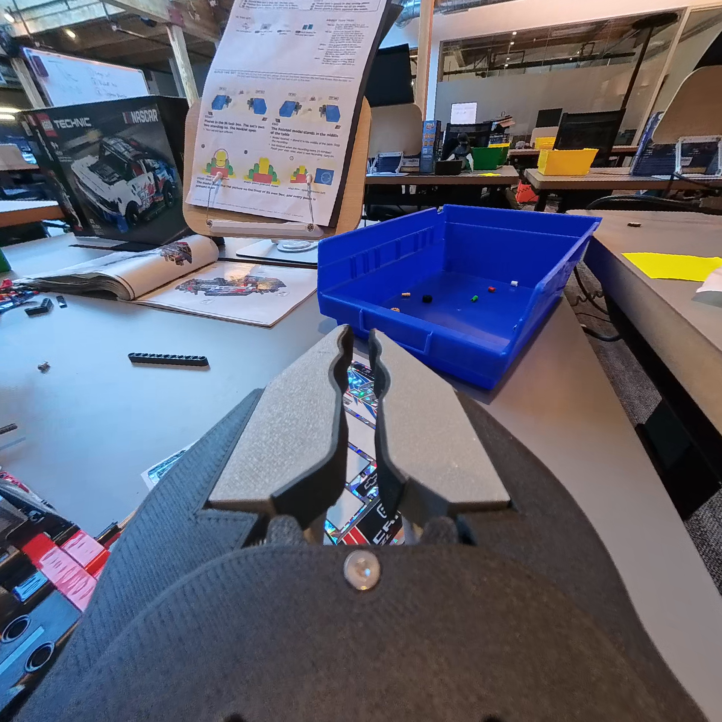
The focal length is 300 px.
Input: From the camera's point of view, how much farther is the surface at 102,400 than the surface at 304,398 (millimeters)? Format: JSON
Output: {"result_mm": 180}
Input: Estimate depth: the surface at 497,340. (in millimeters) Format: JSON
Output: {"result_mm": 335}
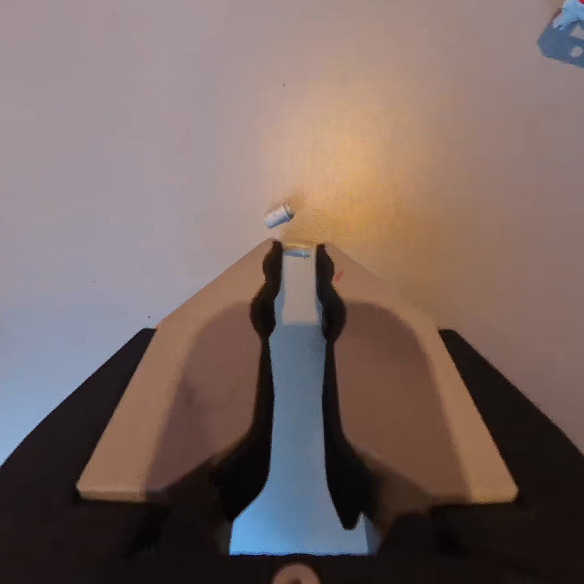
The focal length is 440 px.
Input: Estimate depth: the surface at 105,337. (in millimeters) Format: JSON
Output: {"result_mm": 163}
